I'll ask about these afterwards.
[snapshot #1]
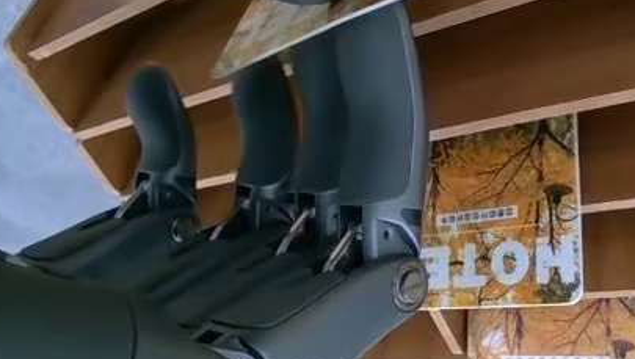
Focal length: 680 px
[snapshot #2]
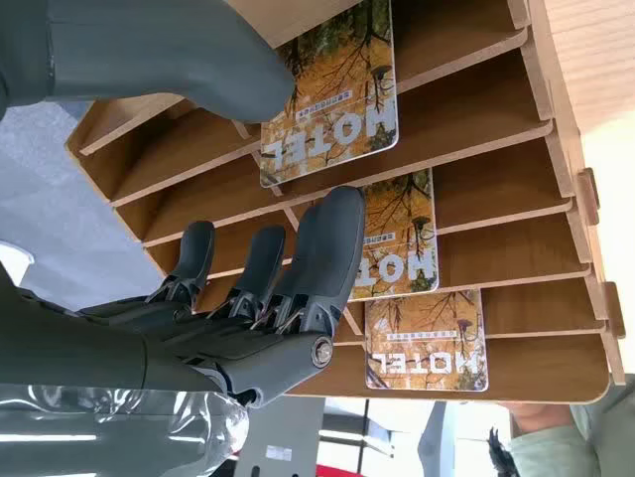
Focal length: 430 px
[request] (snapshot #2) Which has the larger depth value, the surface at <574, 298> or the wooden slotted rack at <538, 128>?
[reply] the surface at <574, 298>
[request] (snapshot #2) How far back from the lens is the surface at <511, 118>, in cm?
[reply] roughly 13.1 centimetres
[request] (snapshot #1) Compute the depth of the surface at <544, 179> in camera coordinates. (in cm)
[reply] roughly 15.7 centimetres
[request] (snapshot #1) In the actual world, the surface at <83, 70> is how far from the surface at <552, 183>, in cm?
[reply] roughly 15.7 centimetres
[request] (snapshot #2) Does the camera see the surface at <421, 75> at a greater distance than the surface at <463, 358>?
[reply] no
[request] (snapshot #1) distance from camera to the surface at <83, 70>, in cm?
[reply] roughly 23.3 centimetres
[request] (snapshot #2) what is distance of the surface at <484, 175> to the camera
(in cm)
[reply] roughly 16.1 centimetres
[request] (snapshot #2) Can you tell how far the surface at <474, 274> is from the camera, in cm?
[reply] roughly 16.7 centimetres
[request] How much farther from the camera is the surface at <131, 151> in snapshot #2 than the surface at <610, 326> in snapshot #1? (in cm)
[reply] 4.9 centimetres
